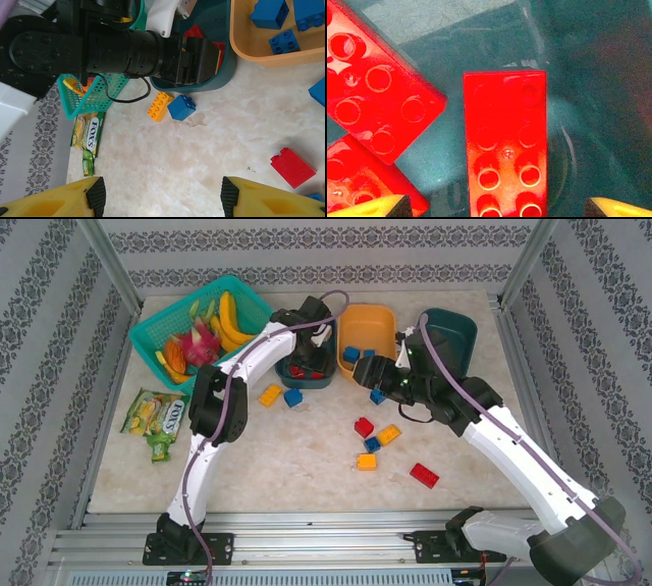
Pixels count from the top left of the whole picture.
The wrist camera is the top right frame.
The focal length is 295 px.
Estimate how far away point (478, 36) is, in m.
0.125
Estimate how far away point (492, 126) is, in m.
0.111
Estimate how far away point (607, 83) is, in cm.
9.6
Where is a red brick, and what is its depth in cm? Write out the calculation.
Position in the image: (504, 146)
Edges: (466, 151), (547, 148)
Apparent size = sqrt((547 - 466)^2 + (151 - 148)^2) = 81 px
Physical size: about 3.1 cm
Depth = focal length * physical size / apparent size = 295 * 3.1 / 81 = 11.3 cm
